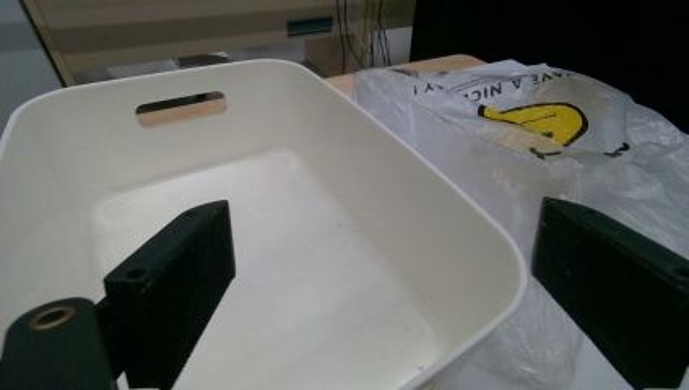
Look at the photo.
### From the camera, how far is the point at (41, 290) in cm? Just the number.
16.9

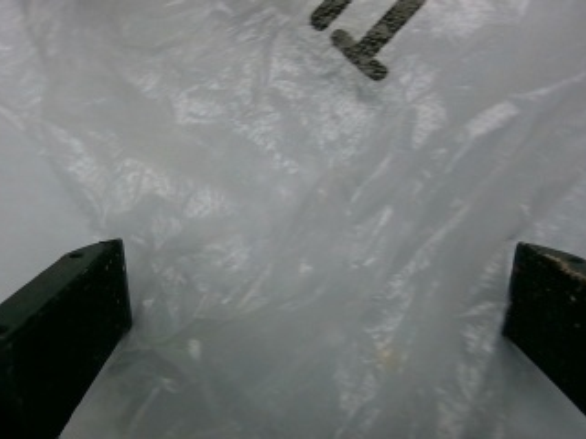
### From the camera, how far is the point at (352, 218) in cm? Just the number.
11.9

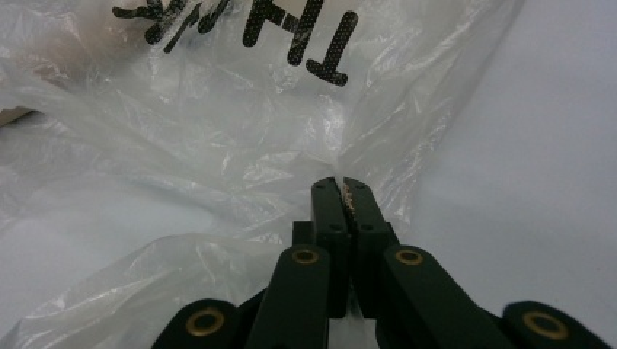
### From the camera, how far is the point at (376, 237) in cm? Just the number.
7.3

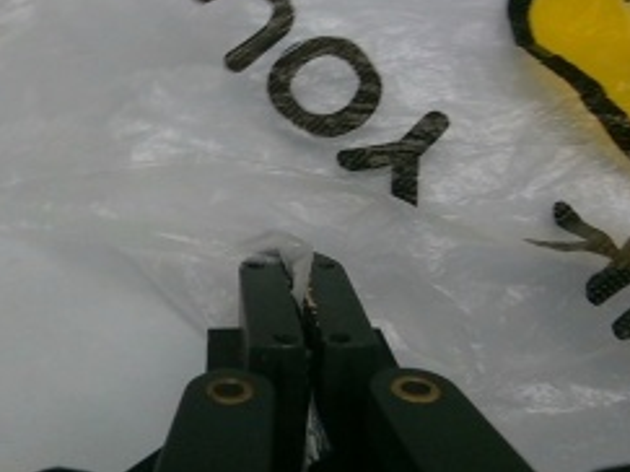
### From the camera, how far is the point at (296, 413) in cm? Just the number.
7.9

